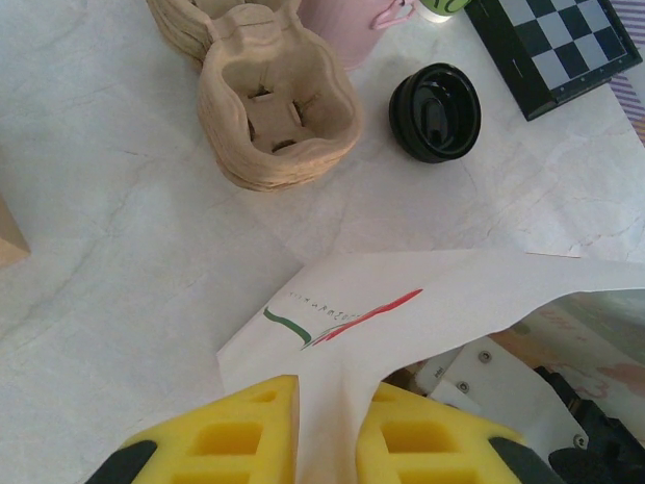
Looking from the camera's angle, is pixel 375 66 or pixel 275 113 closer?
pixel 275 113

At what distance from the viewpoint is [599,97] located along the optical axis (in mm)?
538

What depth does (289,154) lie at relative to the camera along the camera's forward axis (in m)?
0.275

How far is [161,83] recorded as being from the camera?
34.2 centimetres

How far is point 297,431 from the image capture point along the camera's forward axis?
0.269ft

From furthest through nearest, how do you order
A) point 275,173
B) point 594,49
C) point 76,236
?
1. point 594,49
2. point 76,236
3. point 275,173

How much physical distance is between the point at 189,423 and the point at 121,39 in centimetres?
36.8

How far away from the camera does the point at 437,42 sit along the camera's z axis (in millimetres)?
460

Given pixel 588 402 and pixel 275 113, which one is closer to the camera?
pixel 588 402

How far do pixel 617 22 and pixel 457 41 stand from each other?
0.224 metres

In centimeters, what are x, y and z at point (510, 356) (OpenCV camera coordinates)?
(9.1, 5.6, 19.9)

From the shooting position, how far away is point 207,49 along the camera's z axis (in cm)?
28.7

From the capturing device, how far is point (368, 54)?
1.319ft

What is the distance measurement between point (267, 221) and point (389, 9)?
19.9 centimetres

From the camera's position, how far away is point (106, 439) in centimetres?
27.7

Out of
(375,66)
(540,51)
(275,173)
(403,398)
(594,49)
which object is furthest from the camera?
(594,49)

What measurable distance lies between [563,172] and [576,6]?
20.3cm

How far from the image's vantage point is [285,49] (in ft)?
0.982

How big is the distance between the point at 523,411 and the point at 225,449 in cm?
16.8

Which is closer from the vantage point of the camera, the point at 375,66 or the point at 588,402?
the point at 588,402

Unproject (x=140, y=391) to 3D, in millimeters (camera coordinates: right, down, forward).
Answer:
(-131, 108, 290)

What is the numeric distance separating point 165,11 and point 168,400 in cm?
27.6

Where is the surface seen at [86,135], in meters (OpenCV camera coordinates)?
(-0.184, -0.083, 0.313)
